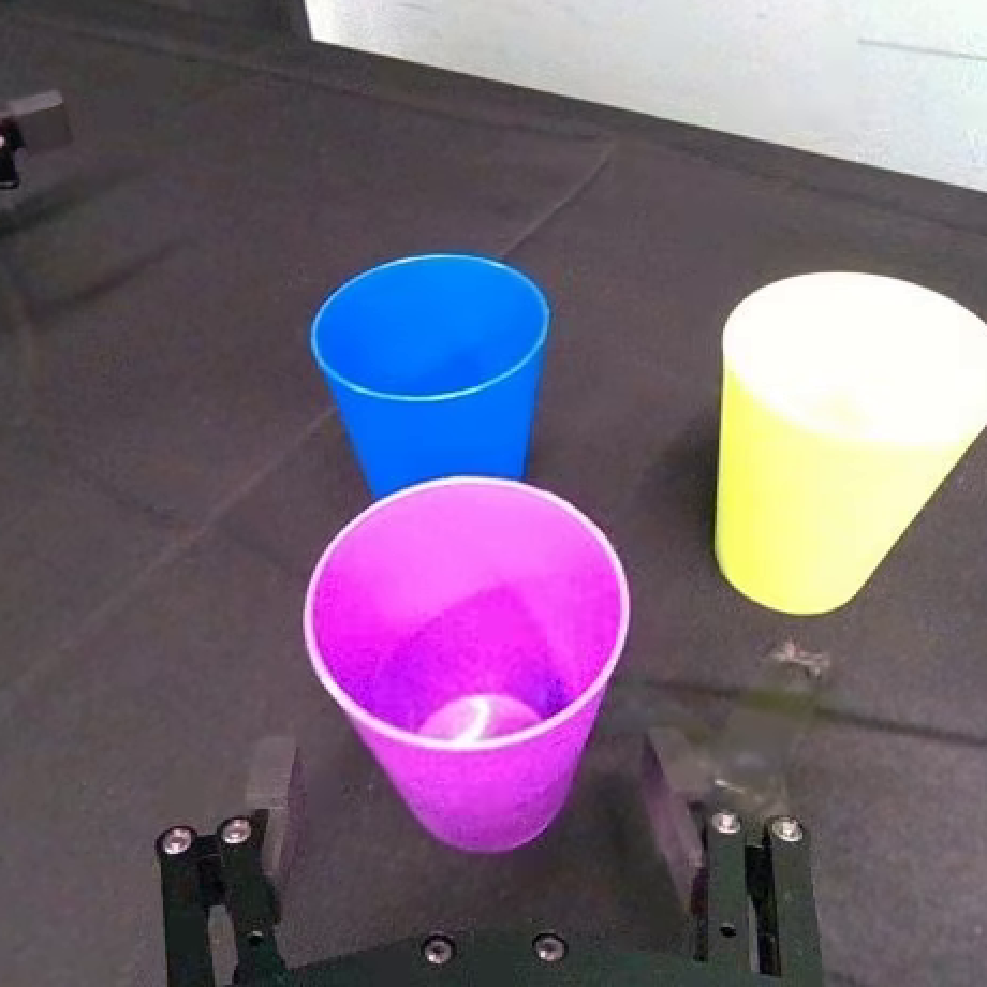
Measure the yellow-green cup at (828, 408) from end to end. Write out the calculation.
Real size ≈ 8.9 cm
Endpoints: (717, 551), (923, 287)
Size in the image = sqrt((923 - 717)^2 + (551 - 287)^2) = 335 px
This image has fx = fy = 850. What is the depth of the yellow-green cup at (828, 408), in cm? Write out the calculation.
Distance from the camera = focal length * real size / size in the image = 850 * 8.9 / 335 = 22.6 cm
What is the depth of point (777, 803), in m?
0.21
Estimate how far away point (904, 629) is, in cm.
24.2
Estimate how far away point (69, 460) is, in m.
0.33
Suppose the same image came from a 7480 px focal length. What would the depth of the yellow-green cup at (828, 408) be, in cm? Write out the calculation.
Distance from the camera = focal length * real size / size in the image = 7480 * 8.9 / 335 = 198.7 cm
